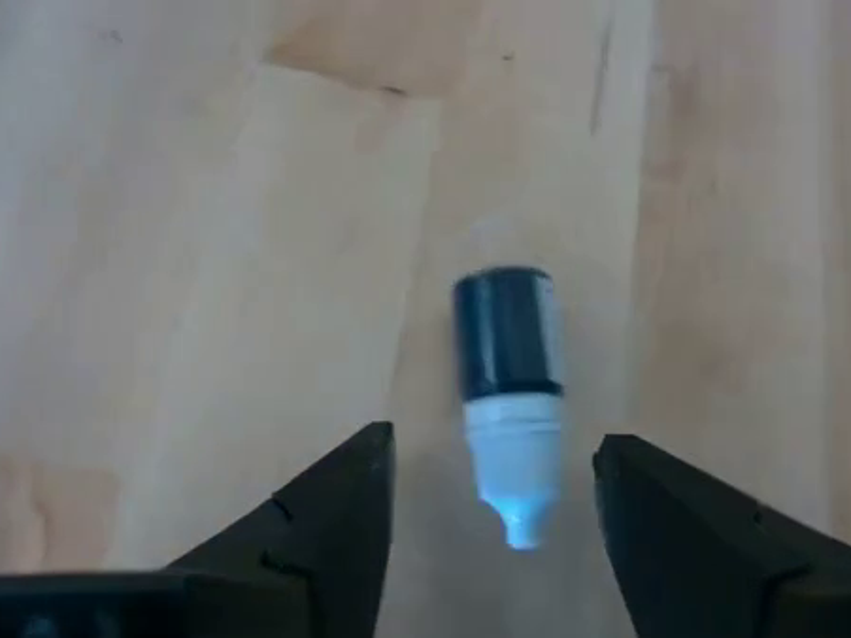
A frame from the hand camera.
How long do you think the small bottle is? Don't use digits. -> Fifty-two millimetres
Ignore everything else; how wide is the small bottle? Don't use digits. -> Eighteen millimetres
